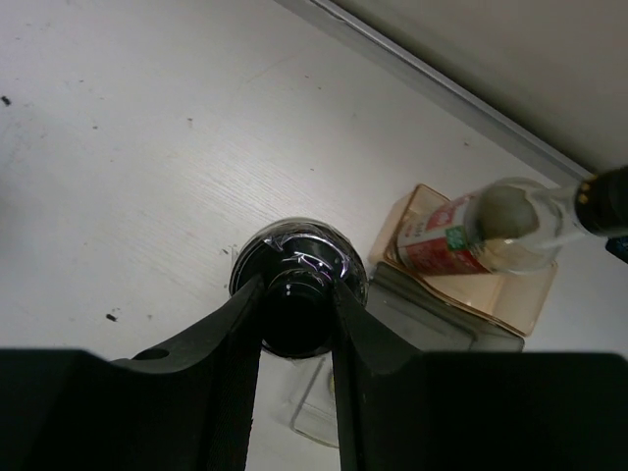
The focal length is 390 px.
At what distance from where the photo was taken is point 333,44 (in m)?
0.428

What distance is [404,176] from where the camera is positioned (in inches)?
16.68

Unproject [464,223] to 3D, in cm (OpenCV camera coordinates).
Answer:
(10.2, -1.2, 25.9)

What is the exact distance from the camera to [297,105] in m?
0.414

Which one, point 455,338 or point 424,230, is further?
point 455,338

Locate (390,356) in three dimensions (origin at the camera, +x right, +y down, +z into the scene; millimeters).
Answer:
(15, 23, 75)

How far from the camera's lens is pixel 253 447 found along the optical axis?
0.371 meters

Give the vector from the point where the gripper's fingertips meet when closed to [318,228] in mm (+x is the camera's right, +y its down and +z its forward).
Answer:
(8, -22, 8)

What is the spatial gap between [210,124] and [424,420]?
40.7 centimetres

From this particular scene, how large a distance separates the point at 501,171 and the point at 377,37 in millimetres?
213

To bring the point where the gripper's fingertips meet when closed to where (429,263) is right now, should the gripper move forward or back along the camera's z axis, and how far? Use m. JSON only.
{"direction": "forward", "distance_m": 0.178}

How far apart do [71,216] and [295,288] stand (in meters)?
0.335

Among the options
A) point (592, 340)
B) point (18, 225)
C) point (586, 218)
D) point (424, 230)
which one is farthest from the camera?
point (592, 340)

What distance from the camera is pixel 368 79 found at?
1.410ft

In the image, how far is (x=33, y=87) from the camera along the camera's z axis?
14.80 inches

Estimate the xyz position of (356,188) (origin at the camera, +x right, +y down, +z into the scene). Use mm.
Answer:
(46, -56, 414)

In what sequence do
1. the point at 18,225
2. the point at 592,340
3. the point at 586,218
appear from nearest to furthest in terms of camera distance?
the point at 586,218 < the point at 18,225 < the point at 592,340

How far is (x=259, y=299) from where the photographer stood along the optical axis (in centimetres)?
12.3

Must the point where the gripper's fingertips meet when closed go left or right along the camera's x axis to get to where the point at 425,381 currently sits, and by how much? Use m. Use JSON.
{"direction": "right", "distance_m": 0.016}

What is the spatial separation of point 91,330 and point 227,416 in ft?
1.137

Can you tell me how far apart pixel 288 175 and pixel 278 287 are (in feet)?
0.947

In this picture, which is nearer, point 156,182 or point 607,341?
point 156,182

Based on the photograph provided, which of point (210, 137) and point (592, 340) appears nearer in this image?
point (210, 137)

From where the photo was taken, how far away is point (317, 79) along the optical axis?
42.1cm

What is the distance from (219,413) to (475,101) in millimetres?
484

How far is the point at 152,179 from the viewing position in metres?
0.384

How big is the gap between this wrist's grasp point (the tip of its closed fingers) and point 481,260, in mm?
158
